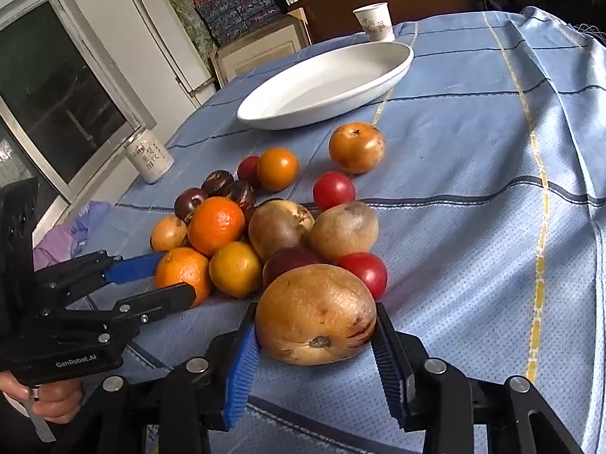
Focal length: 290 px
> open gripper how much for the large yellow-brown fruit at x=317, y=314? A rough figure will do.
about 0.04 m
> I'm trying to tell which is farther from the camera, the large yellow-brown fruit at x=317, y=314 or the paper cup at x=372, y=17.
the paper cup
